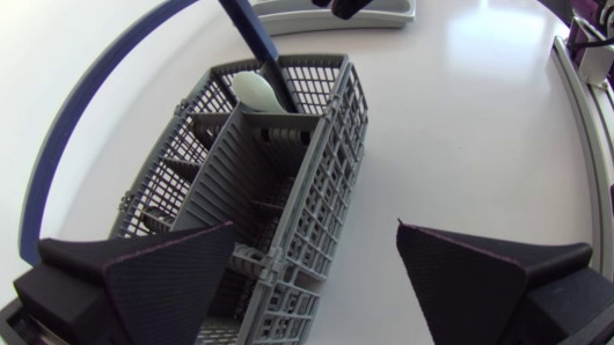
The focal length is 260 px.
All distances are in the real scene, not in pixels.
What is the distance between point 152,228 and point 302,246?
12.4 centimetres

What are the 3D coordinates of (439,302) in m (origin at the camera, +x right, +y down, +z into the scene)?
(0.044, 0.044, 0.073)

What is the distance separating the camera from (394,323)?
0.598 feet

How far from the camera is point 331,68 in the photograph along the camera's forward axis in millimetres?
203

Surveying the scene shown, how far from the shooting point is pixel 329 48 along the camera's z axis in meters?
0.40

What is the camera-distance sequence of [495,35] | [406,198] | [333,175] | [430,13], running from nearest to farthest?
[333,175] < [406,198] < [495,35] < [430,13]

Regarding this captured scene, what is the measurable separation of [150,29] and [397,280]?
0.25 meters

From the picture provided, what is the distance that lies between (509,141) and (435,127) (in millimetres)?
91

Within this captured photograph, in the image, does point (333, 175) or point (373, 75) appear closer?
point (333, 175)

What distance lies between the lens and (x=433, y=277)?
7.8cm

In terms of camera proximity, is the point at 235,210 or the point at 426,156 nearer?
the point at 235,210

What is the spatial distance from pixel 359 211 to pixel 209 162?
0.470ft

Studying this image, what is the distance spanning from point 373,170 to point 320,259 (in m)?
0.11

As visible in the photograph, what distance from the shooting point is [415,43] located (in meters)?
0.35

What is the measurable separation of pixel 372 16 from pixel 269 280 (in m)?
0.41

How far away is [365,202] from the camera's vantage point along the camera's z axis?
0.812 ft

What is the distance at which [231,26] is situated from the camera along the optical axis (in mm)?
606

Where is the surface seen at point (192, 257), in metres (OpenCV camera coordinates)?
(-0.036, 0.027, 0.074)

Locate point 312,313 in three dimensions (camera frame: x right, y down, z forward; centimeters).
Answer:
(0.4, 11.7, 19.7)

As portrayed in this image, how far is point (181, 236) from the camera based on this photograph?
0.235ft

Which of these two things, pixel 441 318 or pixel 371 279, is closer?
pixel 441 318

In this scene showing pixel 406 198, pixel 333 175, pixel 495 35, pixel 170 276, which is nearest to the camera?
pixel 170 276

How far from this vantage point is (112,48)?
0.280 feet
